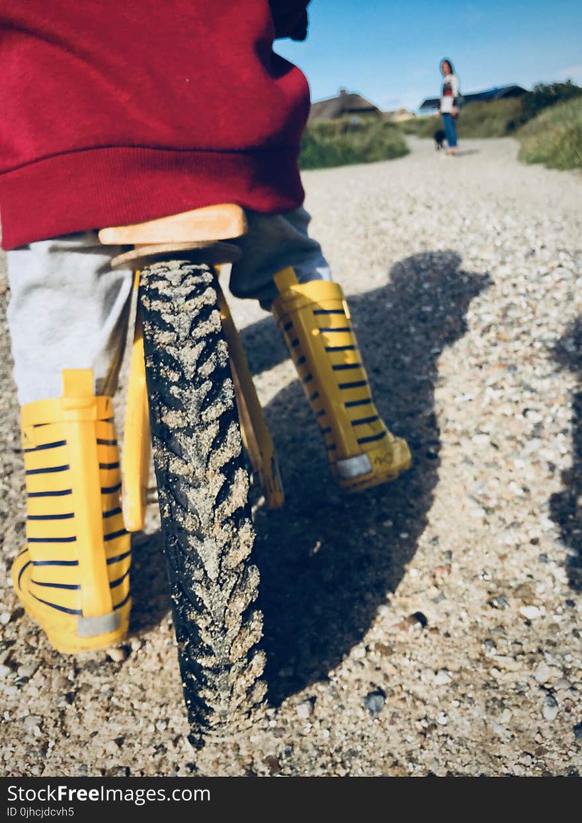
proximity winner the bicycle wheel vs the grey sweatpant: the bicycle wheel
nearer of the yellow rubber boot @ (74, 519) and the spot at pixel (160, 622): the yellow rubber boot @ (74, 519)
depth reading for the spot at pixel (426, 581): 68.4 centimetres
camera depth of the spot at pixel (231, 9): 59.1 centimetres
the spot at pixel (79, 154) observed depth: 55.3 centimetres
